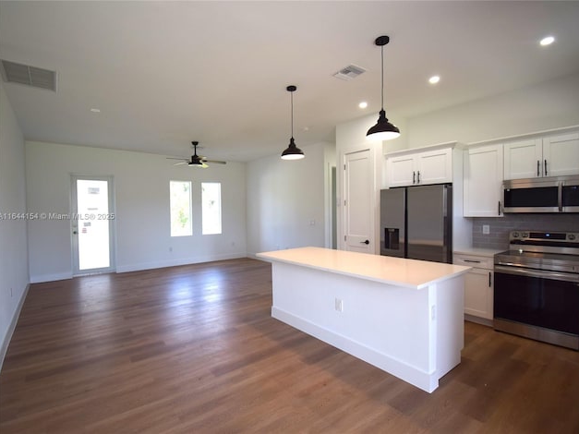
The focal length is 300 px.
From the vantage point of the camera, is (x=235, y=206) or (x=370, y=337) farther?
(x=235, y=206)

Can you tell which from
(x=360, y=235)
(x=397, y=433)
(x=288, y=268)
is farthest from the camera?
(x=360, y=235)

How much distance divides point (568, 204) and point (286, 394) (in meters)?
3.40

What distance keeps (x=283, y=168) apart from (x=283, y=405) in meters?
5.88

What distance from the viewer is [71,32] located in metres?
2.40

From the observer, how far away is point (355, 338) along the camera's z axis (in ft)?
9.58

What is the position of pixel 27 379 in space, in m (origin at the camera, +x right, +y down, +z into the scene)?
(-2.27, 1.40, 2.62)

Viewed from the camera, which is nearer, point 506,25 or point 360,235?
point 506,25

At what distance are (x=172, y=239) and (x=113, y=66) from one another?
540cm

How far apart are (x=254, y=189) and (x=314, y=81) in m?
5.49

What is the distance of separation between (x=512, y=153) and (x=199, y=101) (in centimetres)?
388

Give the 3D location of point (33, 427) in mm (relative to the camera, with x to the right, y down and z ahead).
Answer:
(-1709, 1410, 2025)

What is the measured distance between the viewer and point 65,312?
170 inches

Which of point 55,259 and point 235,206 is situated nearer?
point 55,259

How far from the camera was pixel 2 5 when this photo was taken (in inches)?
82.0

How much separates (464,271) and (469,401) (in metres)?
0.96

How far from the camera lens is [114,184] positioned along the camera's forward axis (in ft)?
22.8

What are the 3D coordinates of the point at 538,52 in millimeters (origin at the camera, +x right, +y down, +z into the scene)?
(2328, -1539, 2795)

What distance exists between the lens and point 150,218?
24.4 ft

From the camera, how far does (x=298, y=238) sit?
7.07 metres

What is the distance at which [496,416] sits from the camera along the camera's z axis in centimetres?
205

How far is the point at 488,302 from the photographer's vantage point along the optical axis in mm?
3517

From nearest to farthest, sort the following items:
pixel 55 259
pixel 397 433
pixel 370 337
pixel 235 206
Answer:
pixel 397 433 → pixel 370 337 → pixel 55 259 → pixel 235 206
